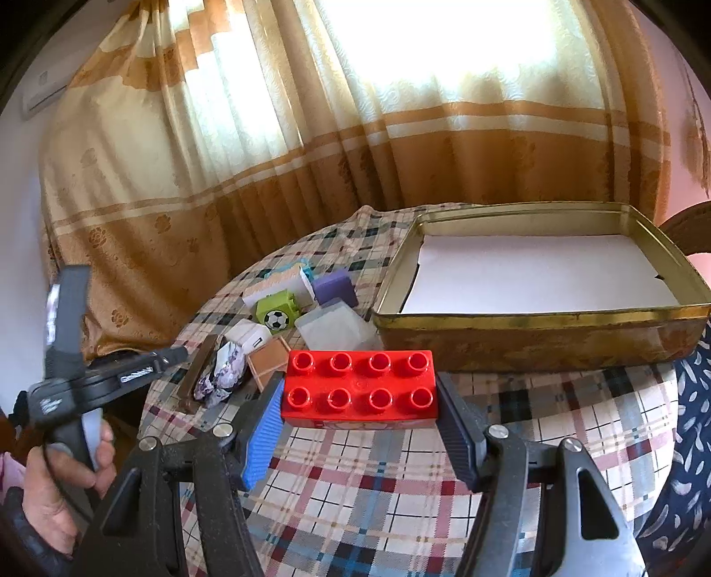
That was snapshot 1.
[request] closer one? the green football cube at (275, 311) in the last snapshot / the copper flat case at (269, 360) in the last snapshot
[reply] the copper flat case
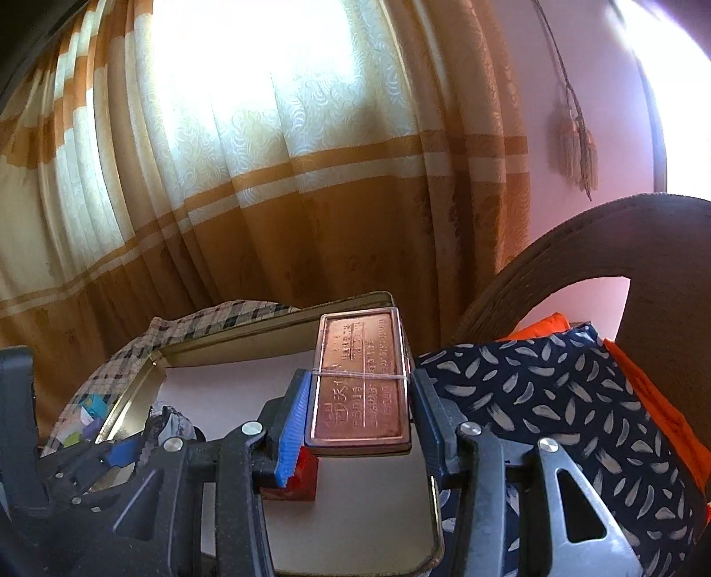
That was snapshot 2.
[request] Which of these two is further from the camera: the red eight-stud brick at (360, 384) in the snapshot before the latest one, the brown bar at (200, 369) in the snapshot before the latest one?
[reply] the brown bar
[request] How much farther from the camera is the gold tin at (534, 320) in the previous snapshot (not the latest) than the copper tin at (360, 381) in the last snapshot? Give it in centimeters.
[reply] 2.1 cm
